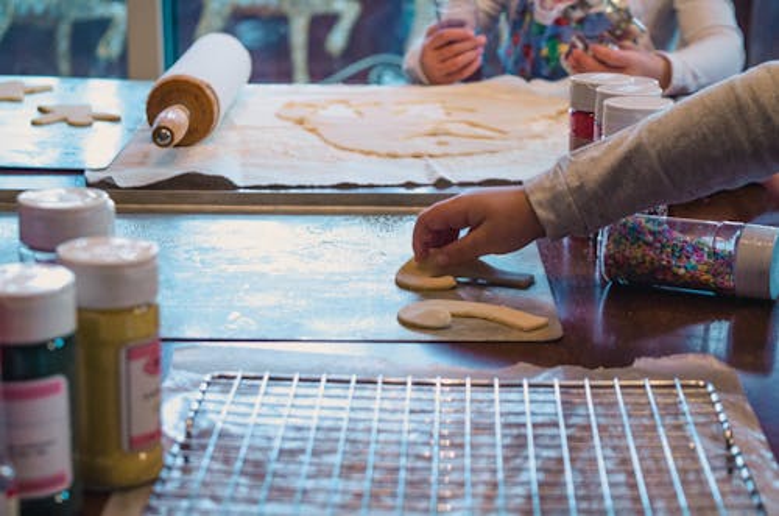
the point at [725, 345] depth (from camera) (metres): 1.30
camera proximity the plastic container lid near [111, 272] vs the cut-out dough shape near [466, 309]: plastic container lid
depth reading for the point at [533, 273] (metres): 1.45
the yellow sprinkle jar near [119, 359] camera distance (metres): 1.04
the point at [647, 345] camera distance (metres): 1.30
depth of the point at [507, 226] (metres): 1.39
